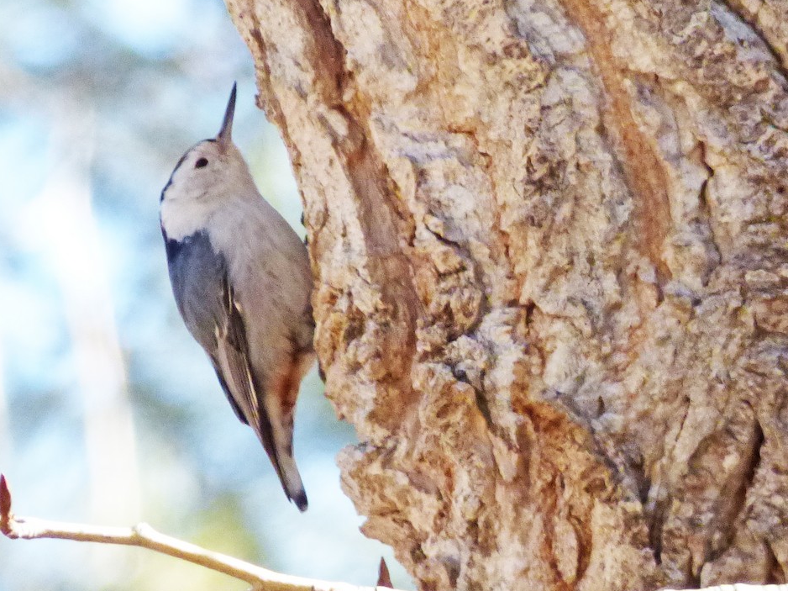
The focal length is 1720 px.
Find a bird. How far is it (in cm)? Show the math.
Position in the image: (242, 291)
Endpoints: (236, 82), (299, 509)
Size in pixels = sqrt((299 - 236)^2 + (509 - 82)^2) = 432 px
Real size: about 13.3 cm
Distance from the camera = focal length * real size / size in pixels = 1720 * 13.3 / 432 = 53.0 cm
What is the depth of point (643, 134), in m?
0.360
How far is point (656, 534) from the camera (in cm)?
34.5
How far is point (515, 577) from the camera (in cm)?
35.8
